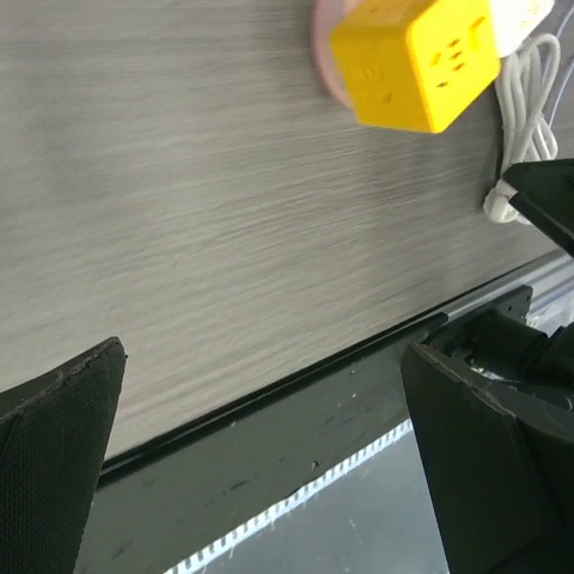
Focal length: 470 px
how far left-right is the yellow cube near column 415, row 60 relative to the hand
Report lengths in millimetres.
right: 69 millimetres
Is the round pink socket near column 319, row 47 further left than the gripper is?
no
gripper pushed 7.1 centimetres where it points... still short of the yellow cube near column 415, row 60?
yes
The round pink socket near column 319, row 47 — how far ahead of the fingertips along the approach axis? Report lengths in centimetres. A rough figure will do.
21 centimetres
